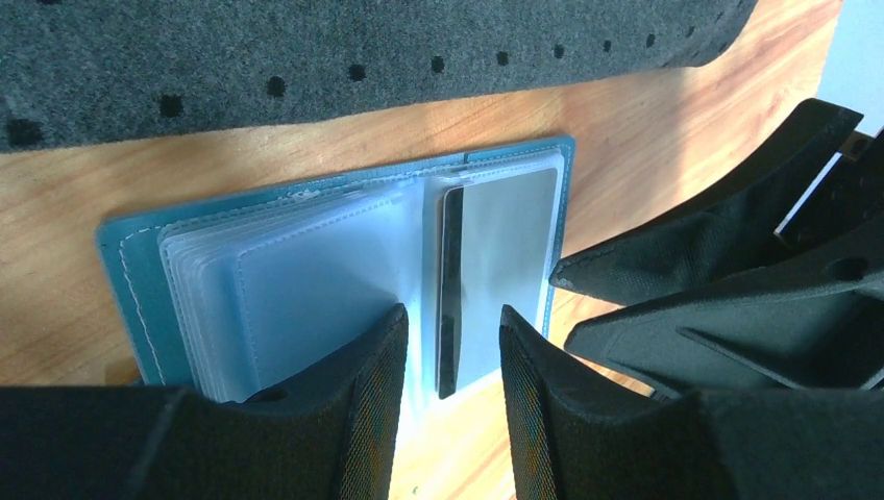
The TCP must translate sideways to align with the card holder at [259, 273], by 4.7cm left.
